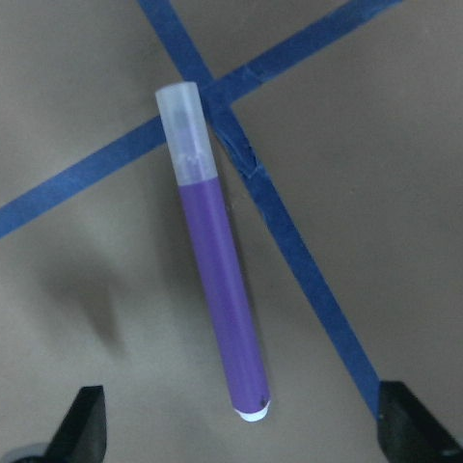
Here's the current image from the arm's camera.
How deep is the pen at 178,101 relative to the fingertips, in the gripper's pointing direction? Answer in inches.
I'd say 0.5 inches.
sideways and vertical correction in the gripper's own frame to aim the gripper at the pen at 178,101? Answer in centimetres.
The gripper should go 2.2 centimetres left and 10.4 centimetres up.
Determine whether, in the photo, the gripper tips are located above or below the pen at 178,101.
In the photo, the gripper tips are below the pen at 178,101.
